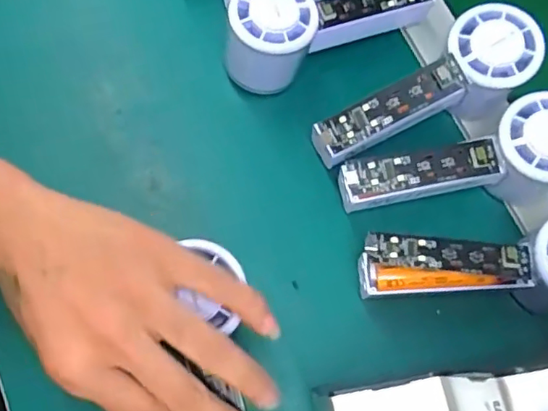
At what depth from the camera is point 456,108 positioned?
390 mm

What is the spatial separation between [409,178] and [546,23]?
3.420ft

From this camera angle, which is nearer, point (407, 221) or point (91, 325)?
point (91, 325)

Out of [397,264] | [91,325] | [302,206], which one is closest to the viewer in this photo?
[91,325]

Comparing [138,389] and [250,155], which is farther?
[250,155]

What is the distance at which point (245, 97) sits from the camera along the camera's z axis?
39.3 centimetres

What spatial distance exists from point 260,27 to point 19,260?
200 mm

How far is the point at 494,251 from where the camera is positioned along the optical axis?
0.328 metres

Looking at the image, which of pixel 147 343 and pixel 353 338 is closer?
pixel 147 343

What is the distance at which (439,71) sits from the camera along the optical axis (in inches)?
13.13

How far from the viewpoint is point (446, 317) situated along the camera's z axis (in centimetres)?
35.6

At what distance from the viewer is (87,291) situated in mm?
248

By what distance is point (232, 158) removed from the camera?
0.382 metres

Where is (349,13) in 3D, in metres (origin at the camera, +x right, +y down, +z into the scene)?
(0.051, -0.131, 0.376)

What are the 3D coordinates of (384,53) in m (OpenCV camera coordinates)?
(0.082, -0.114, 0.417)

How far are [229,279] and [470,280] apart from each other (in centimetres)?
15.1

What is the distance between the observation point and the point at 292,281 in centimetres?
35.6

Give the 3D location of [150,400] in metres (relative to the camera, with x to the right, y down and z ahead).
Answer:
(-0.059, 0.093, 0.258)

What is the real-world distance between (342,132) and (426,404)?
0.552 feet

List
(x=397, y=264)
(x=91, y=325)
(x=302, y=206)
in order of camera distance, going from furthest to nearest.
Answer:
(x=302, y=206), (x=397, y=264), (x=91, y=325)

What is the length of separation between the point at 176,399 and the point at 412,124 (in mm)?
238

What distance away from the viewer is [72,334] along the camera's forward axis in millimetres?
243

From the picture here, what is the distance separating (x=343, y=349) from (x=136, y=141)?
0.196 metres
